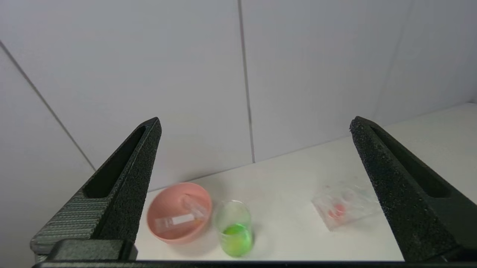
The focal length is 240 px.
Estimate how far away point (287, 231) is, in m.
0.562
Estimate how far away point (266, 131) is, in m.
0.658
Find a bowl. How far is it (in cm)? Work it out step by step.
Location: (160, 206)
Opposite edges: (179, 183), (179, 243)
Apparent size = 243 - 183 = 60 px
Physical size ≈ 14.6 cm
Distance = focal length · physical size / apparent size = 240 · 14.6 / 60 = 58.4 cm
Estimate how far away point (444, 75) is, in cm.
71.4
